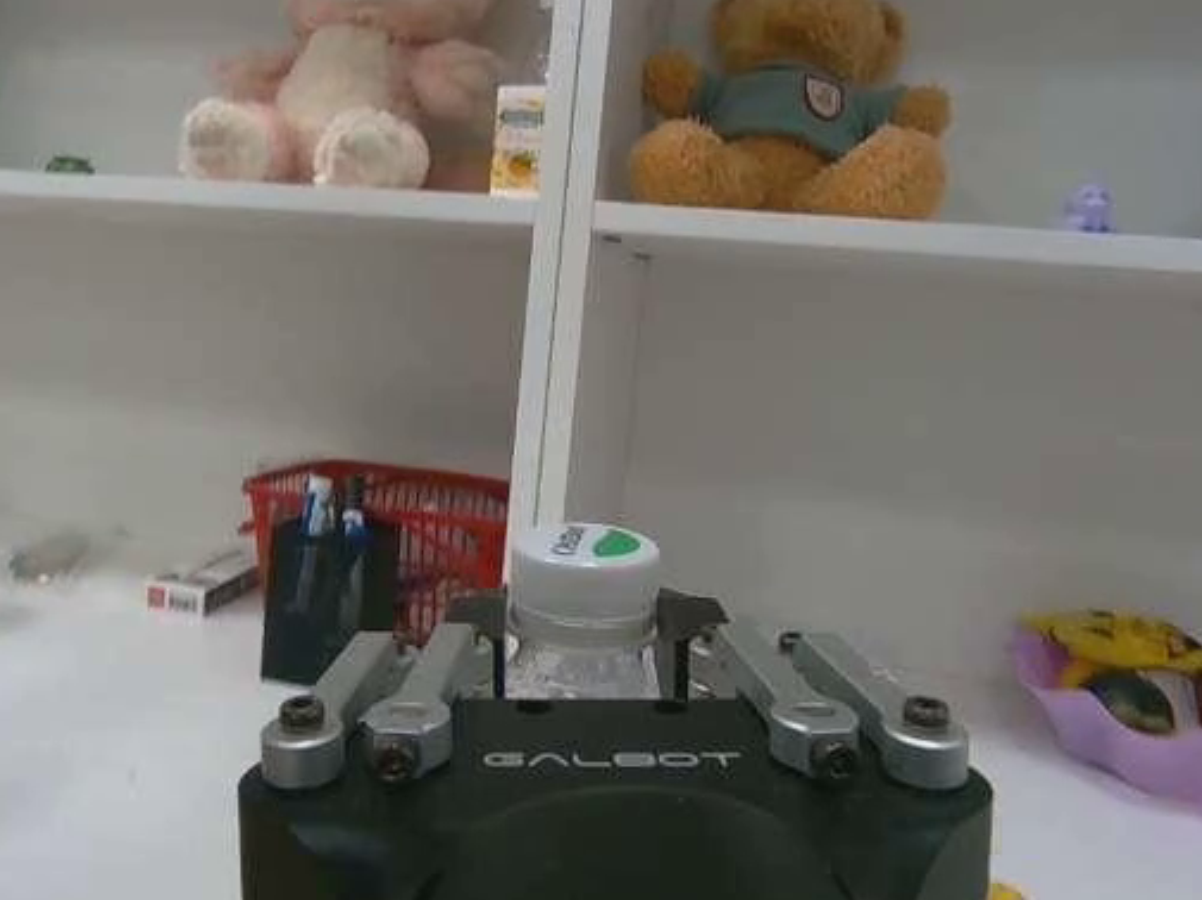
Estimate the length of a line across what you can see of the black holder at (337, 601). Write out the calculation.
Physical size ≈ 8.8 cm
Endpoints: (266, 599), (395, 604)
Apparent size = √((395 − 266)² + (604 − 599)²) = 129 px
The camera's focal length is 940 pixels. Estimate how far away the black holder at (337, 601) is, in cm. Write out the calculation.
Distance from the camera = focal length × physical size ÷ apparent size = 940 × 8.8 ÷ 129 = 64.1 cm
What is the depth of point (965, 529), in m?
0.77
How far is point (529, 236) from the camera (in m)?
0.70
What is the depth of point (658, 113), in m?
0.72
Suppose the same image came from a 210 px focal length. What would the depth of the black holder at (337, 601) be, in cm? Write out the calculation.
Distance from the camera = focal length × physical size ÷ apparent size = 210 × 8.8 ÷ 129 = 14.3 cm
